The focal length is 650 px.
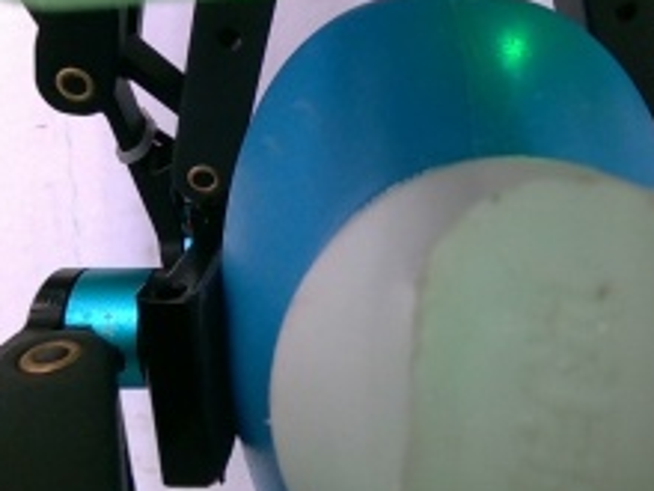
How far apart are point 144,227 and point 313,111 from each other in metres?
0.253

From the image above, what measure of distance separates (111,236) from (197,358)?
252mm

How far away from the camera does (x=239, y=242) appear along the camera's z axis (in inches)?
3.43

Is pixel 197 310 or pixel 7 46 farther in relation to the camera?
pixel 7 46

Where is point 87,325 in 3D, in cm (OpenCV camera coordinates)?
(-3.1, 1.0, 8.7)

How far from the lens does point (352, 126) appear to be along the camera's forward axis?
0.077 metres

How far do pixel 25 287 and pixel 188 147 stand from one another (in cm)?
23.9

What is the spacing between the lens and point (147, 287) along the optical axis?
88mm

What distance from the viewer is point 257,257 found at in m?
0.084

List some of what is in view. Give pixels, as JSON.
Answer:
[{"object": "white cap", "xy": [506, 370]}]

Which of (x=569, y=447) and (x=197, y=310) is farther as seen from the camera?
(x=197, y=310)

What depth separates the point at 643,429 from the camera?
55mm

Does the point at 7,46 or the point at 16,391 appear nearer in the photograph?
the point at 16,391

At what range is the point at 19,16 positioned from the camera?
316 millimetres

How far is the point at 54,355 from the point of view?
7.7cm

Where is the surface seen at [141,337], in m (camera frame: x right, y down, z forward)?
(-0.024, 0.012, 0.086)

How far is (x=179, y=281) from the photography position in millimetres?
89

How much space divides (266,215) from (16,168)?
280 mm
